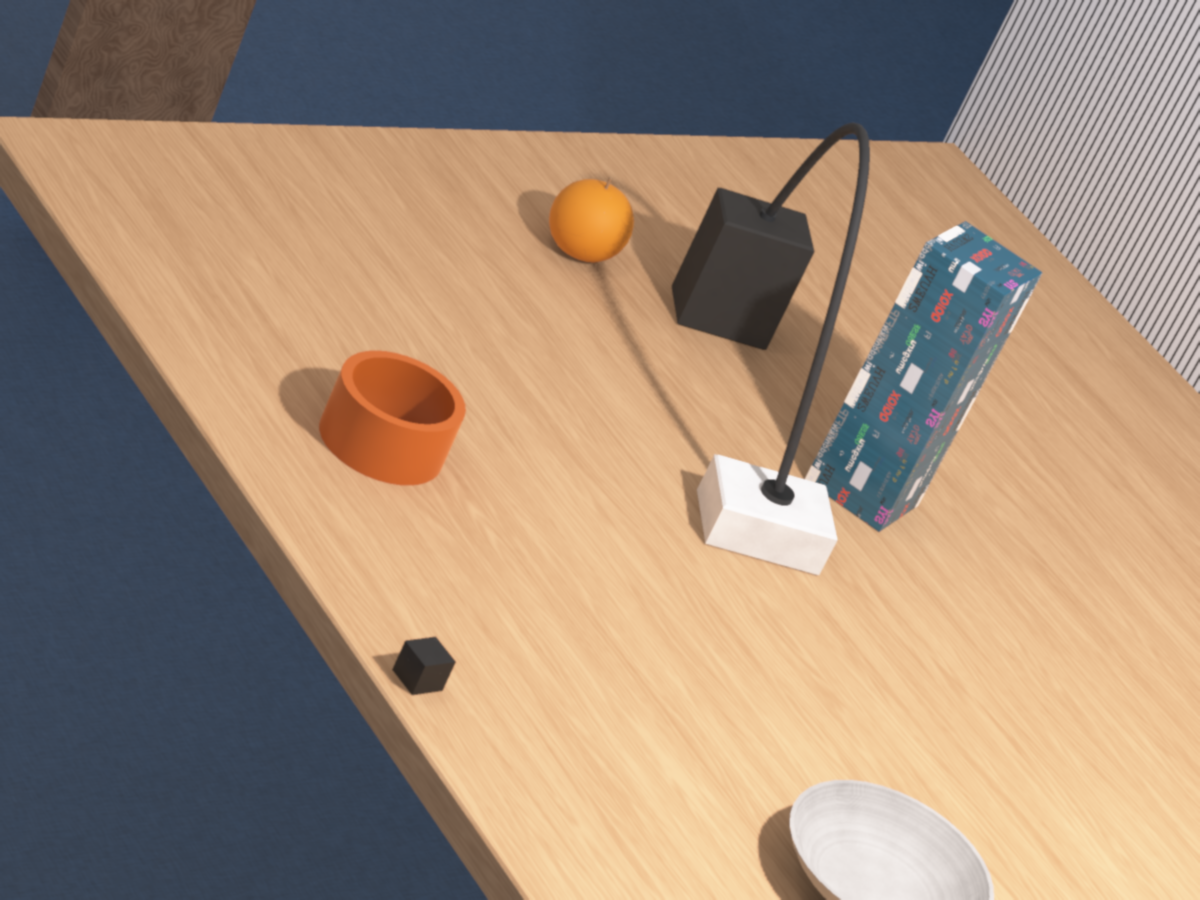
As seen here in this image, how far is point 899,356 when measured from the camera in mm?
2559

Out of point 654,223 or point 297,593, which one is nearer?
point 297,593

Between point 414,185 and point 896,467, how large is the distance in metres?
0.469

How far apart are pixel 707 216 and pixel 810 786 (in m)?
0.600

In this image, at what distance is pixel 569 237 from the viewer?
2.745 metres

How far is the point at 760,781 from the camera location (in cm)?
229.8

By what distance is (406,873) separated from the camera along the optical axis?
11.380ft

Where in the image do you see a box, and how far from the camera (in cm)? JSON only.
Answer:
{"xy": [923, 374], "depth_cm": 255.3}

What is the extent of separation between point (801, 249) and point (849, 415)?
0.182 meters

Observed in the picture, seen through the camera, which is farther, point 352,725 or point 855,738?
point 352,725

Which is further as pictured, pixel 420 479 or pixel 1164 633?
pixel 1164 633

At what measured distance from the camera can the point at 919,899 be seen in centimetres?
225.2

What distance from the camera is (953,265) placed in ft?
8.247

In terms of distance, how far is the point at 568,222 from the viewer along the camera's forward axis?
107.96 inches

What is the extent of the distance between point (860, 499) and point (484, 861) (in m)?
0.582

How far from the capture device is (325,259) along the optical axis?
8.623 ft

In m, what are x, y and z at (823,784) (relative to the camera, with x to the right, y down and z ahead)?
(0.145, 0.218, 2.267)

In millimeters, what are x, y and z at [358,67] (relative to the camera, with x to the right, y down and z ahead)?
(-334, -530, 4825)
